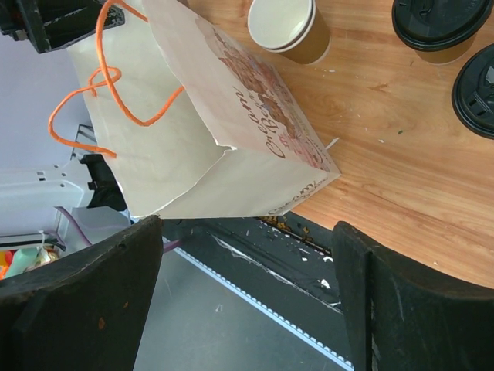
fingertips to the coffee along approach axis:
23.4 cm.
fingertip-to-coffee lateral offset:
Right by 17.9 cm.
